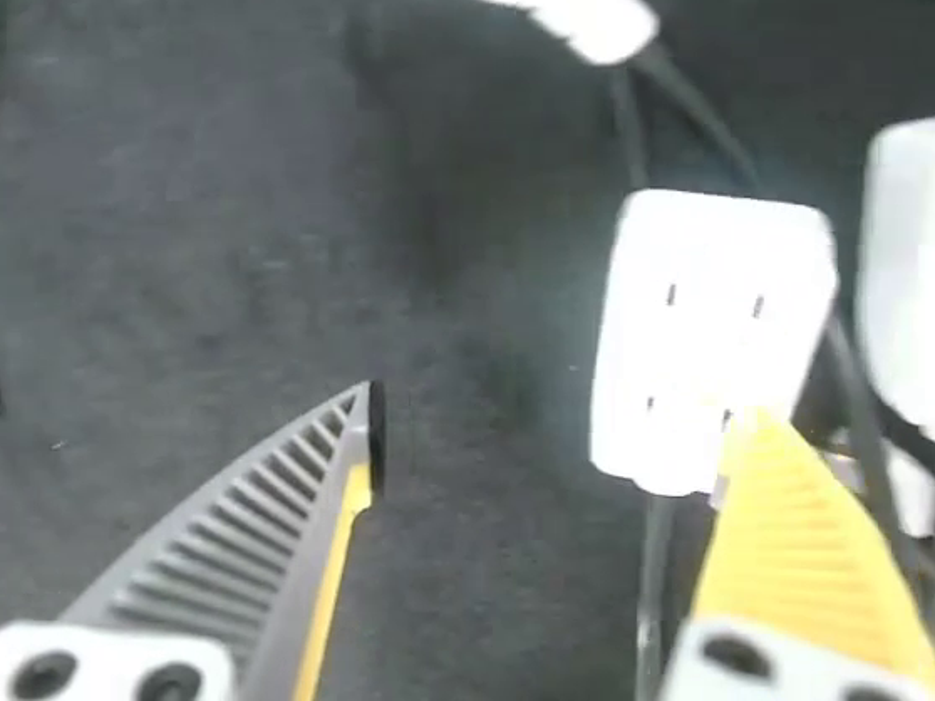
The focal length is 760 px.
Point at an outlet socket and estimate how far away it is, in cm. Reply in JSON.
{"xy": [702, 332], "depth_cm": 11.7}
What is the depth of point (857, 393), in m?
0.14
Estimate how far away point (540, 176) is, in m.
0.13
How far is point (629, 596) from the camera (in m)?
0.17
